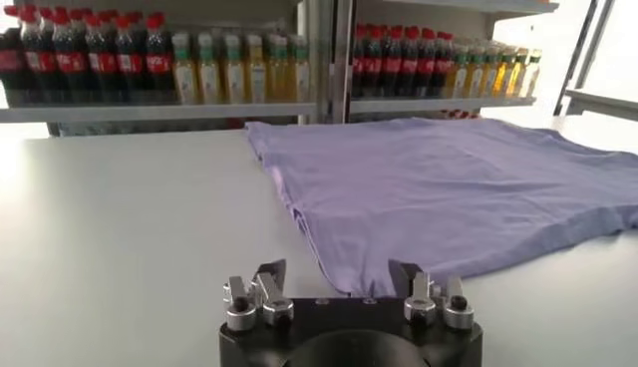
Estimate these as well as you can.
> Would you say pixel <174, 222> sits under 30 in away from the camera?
yes
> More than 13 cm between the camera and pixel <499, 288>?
yes
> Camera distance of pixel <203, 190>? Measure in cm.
About 36.3 cm.
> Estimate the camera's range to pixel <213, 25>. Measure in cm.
About 121.4 cm from the camera.
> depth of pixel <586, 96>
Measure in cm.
Close to 117.4 cm.
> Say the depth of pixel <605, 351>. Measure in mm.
It's roughly 202 mm from the lens.
